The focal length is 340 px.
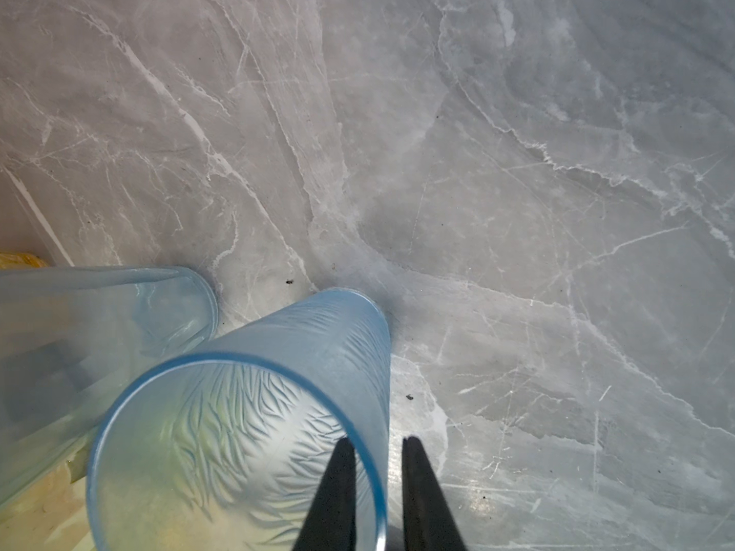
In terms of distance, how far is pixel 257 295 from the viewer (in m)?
0.237

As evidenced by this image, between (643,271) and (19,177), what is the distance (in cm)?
41.7

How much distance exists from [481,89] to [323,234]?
12.8 centimetres

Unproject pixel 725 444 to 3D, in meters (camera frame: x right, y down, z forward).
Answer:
(0.222, 0.098, 0.208)

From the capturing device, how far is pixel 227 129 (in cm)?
22.5

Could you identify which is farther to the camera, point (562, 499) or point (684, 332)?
point (562, 499)

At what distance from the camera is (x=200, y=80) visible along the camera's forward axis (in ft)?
0.733

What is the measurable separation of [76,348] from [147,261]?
0.123 meters

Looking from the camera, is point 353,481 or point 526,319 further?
point 526,319

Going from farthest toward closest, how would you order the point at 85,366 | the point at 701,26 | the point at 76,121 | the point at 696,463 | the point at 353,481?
the point at 76,121, the point at 696,463, the point at 701,26, the point at 85,366, the point at 353,481

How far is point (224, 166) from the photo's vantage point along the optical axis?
22.9 cm

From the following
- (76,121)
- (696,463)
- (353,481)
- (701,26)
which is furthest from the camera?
(76,121)

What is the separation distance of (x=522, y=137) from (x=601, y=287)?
99 mm

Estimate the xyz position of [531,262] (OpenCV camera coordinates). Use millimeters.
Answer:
(102, -8, 210)

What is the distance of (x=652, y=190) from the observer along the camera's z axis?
194 mm

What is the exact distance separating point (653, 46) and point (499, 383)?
20.8 centimetres

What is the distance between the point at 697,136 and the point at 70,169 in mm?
399

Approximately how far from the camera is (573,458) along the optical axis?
222mm

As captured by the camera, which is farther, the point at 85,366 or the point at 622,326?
the point at 622,326

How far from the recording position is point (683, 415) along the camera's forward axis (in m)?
0.209

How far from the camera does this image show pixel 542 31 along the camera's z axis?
192 millimetres

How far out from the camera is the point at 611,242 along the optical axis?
202mm

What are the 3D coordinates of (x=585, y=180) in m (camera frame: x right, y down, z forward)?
(0.132, -0.054, 0.199)
